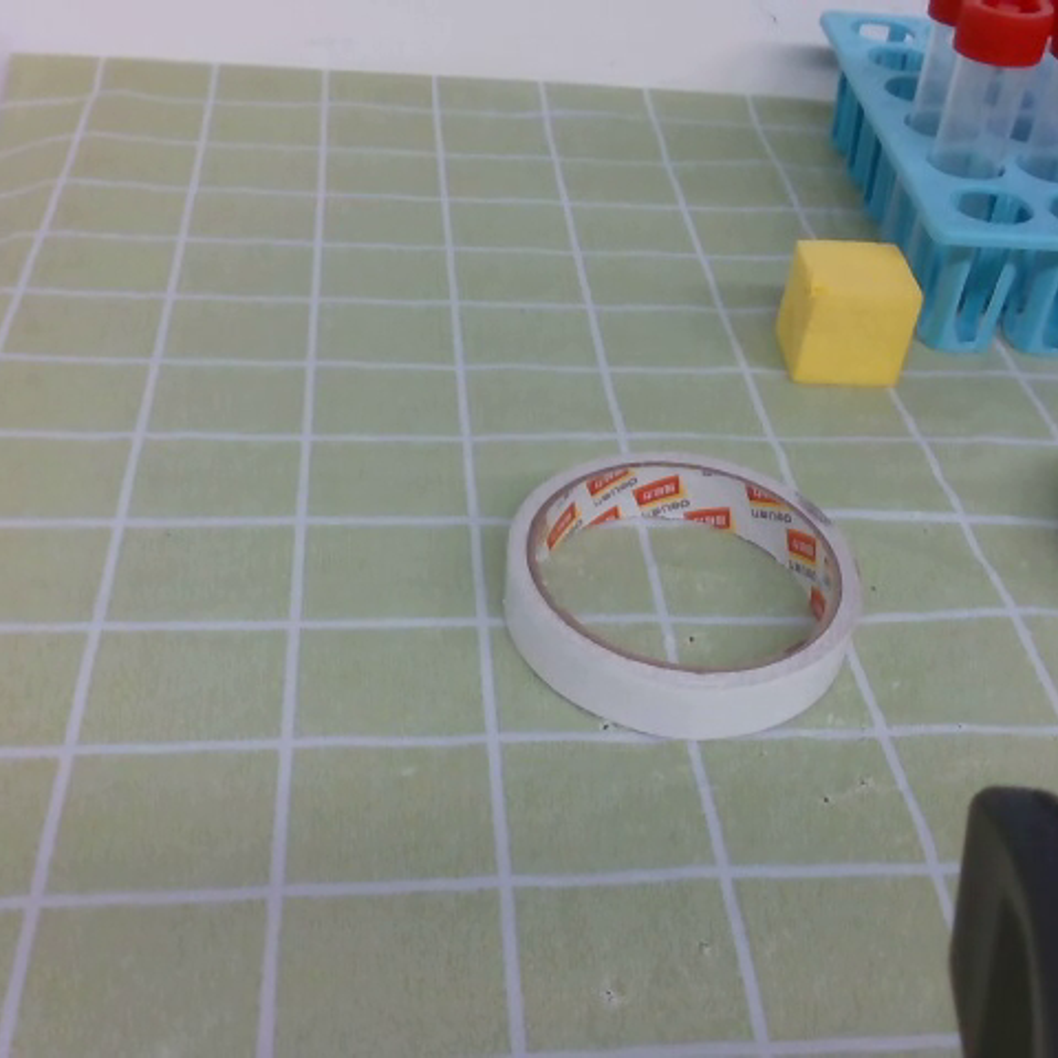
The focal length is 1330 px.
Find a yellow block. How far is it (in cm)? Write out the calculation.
Pixel: (851, 303)
Opposite edges: (845, 384), (852, 243)
Size in the image = √((852 − 845)² + (384 − 243)²) = 141 px
Actual size ≈ 5.1 cm
Depth = focal length × actual size / size in the image = 1330 × 5.1 / 141 = 48.1 cm
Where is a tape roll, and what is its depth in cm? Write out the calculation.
Pixel: (651, 695)
Opposite edges: (505, 596), (858, 596)
Size in the image = 858 − 505 = 353 px
Actual size ≈ 9.8 cm
Depth = focal length × actual size / size in the image = 1330 × 9.8 / 353 = 36.9 cm
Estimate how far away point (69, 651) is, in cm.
35.3
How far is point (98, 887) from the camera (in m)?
0.298
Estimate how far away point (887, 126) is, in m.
0.547
